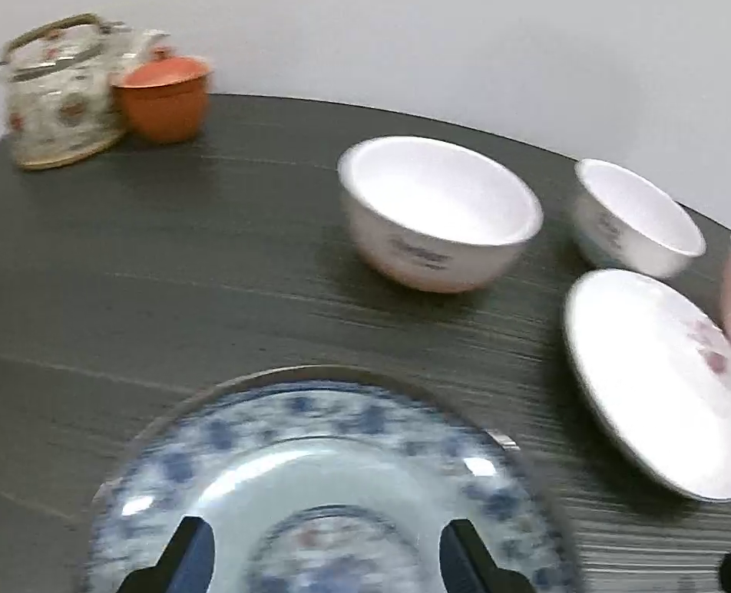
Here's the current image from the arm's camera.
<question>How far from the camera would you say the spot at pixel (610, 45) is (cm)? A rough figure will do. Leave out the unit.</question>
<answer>40</answer>
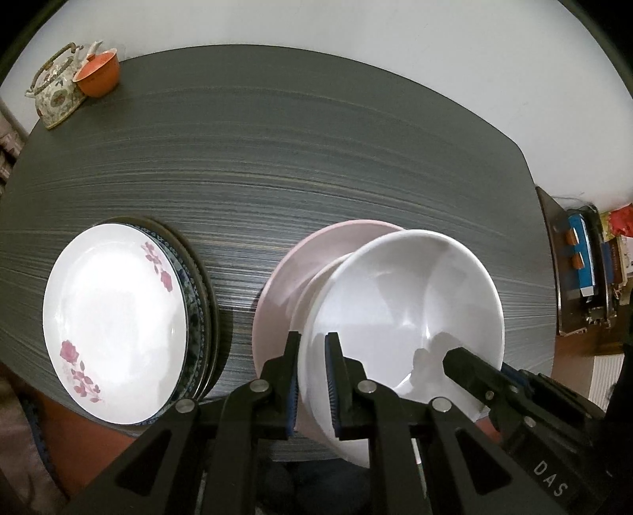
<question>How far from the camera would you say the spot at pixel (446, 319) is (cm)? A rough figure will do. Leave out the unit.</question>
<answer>15</answer>
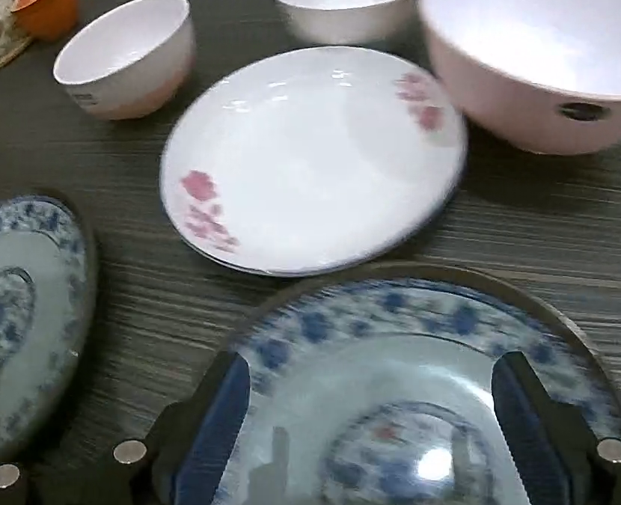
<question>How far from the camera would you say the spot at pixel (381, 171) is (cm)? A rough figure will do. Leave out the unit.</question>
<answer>25</answer>
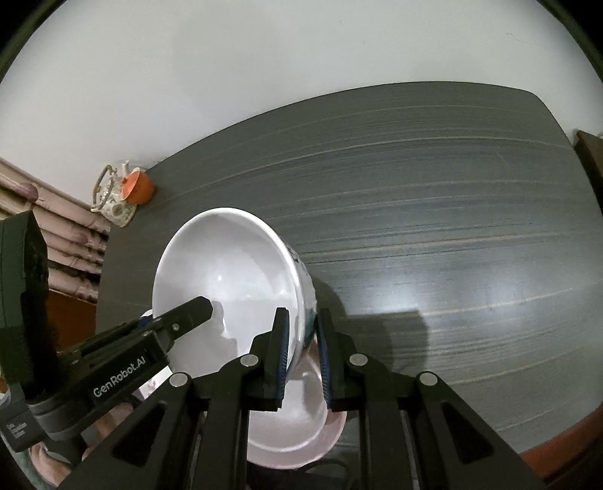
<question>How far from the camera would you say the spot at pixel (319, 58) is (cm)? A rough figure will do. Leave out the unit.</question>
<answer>27</answer>
